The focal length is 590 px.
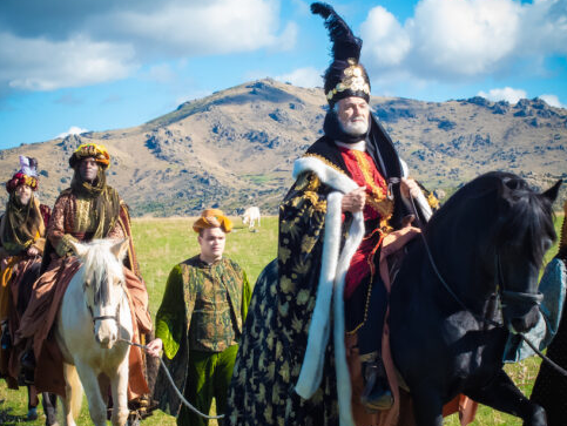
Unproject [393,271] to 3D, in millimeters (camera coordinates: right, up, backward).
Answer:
(834, -444, -4443)

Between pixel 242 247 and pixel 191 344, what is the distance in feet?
69.4

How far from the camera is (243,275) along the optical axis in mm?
7038

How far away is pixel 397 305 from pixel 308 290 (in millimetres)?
762

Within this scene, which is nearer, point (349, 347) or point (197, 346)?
point (349, 347)

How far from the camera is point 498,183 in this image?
3.80 m

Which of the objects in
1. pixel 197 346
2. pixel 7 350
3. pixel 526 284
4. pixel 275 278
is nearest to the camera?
pixel 526 284

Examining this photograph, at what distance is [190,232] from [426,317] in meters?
27.5

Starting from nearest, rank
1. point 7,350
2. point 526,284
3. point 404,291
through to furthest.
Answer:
point 526,284 → point 404,291 → point 7,350

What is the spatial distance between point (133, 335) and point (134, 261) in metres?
1.39

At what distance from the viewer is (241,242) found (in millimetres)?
29135

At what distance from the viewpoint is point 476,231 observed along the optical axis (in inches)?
155

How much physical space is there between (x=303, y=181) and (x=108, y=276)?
269 cm

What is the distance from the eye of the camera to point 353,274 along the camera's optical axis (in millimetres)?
4560

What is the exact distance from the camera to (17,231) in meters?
9.39

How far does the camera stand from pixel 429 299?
4101 mm

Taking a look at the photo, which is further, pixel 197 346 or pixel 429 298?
pixel 197 346

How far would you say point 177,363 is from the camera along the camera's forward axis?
21.9 feet

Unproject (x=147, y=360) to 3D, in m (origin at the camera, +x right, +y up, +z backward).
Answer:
(-1.74, -1.89, -7.49)

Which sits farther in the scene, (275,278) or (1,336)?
(1,336)

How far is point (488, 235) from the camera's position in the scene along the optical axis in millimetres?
3816

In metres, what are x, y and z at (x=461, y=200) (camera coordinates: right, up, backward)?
(1.23, 0.09, -4.06)

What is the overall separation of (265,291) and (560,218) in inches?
1124
